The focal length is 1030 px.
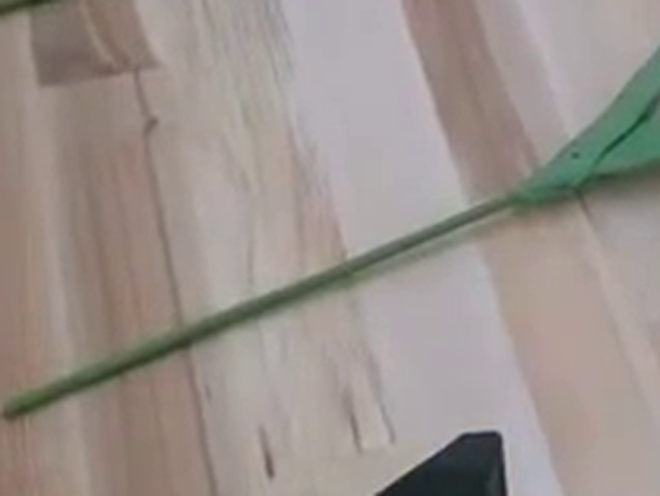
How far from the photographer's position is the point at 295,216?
36.2 cm

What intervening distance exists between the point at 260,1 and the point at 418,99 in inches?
2.96

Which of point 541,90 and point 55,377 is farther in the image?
point 541,90

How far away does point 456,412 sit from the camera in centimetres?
31.9

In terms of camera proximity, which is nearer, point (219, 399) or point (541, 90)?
point (219, 399)

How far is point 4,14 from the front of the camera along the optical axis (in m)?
0.42

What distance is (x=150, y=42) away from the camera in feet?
1.33

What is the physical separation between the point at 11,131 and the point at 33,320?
0.07 m

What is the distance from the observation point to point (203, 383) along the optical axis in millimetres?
334

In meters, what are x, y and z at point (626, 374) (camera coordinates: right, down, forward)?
(0.094, 0.040, 0.317)

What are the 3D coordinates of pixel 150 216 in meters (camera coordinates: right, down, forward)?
(-0.056, -0.010, 0.368)

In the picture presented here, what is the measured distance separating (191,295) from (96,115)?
81mm

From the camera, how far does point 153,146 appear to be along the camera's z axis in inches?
15.08

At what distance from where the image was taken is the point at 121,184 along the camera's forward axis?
37.6 cm

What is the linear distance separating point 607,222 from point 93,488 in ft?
0.59

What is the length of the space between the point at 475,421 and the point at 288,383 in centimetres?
5.9

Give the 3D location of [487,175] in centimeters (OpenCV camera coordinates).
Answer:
(5.6, -2.6, 36.1)

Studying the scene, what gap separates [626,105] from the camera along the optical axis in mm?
356

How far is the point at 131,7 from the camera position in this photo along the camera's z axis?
41.7 centimetres

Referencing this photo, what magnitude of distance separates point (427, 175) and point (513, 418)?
0.10 metres
